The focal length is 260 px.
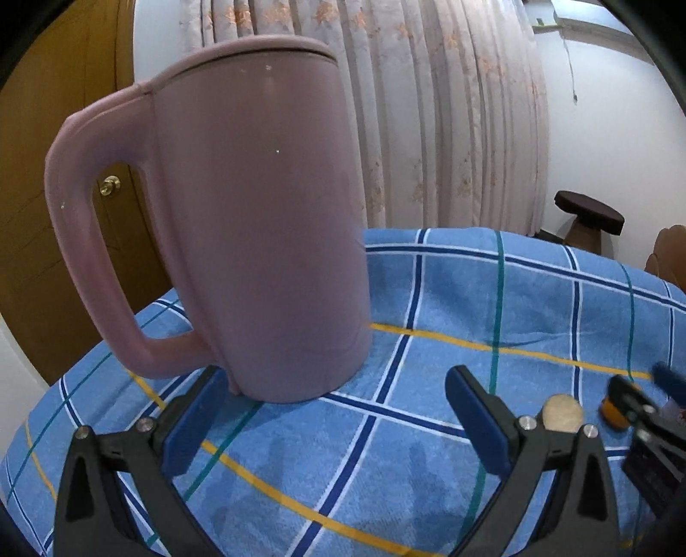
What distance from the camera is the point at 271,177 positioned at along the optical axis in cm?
10.2

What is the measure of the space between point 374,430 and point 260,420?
0.076m

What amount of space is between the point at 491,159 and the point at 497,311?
140.0 centimetres

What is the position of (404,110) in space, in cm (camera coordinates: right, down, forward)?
(25.9, -68.9, 79.0)

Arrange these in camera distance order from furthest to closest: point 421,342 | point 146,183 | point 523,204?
1. point 523,204
2. point 421,342
3. point 146,183

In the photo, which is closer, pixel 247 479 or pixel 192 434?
pixel 192 434

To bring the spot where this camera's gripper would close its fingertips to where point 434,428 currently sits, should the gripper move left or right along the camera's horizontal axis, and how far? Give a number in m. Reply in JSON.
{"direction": "right", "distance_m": 0.062}

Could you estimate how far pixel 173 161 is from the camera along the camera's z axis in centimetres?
8.7

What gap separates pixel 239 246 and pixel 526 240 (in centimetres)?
24.6

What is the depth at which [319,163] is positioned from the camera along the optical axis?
111 mm

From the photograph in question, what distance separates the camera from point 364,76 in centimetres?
66.5

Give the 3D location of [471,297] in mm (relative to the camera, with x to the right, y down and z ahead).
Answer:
(114, 4, 199)

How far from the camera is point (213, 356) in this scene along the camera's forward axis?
0.152m

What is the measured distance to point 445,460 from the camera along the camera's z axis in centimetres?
11.9

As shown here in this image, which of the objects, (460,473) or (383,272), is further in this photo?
(383,272)

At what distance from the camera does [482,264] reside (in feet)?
0.653

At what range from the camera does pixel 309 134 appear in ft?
0.331

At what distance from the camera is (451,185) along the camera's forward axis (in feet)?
3.395

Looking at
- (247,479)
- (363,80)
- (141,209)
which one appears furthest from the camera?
(363,80)

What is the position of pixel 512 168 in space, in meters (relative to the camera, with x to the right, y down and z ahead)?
(1.178, -0.830, 1.304)

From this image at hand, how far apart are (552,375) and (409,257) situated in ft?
0.544

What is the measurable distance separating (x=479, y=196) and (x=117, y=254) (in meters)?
1.544

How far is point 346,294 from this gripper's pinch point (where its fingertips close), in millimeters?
43

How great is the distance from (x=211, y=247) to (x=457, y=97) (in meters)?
1.211

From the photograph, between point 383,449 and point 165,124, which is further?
point 383,449

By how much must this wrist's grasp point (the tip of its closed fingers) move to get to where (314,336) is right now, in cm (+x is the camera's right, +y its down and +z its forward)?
(-1.2, -0.9, 2.1)

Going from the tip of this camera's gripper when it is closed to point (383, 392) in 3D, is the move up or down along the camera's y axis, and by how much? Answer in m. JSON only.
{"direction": "down", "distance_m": 0.033}
